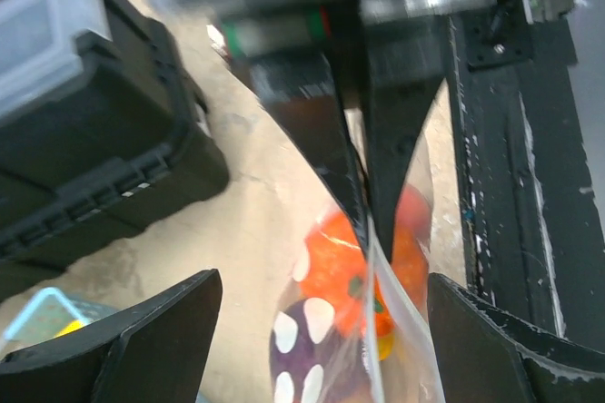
<question>Give me the depth of the small pumpkin at [332, 281].</question>
<answer>232 mm</answer>
<question>how far left-right is the light-blue basket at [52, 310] relative to the hand</question>
<answer>left 293 mm</answer>
<question>What lateral offset do the fingertips have to make up to be aligned with the small pumpkin at [332, 281]?</question>
<answer>right 2 mm</answer>
<question>Determine the axial distance between the fingertips and the light-blue basket.</question>
<answer>115 mm</answer>
